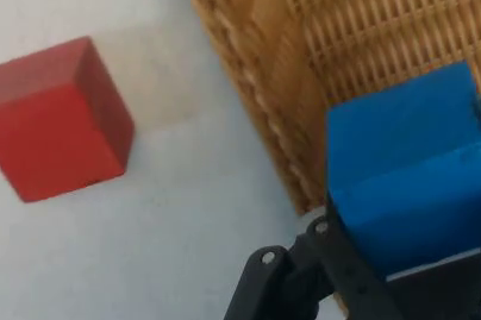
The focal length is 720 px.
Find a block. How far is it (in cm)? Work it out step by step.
Location: (49, 114)
Edges: (28, 56), (73, 189)
Span in the image = sqrt((73 - 28)^2 + (189 - 56)^2) = 140 px
Physical span ≈ 6.4 cm
Depth = focal length * physical span / span in the image = 720 * 6.4 / 140 = 32.9 cm
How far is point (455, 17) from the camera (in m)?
0.339
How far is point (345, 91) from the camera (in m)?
0.355
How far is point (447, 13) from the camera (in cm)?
33.8
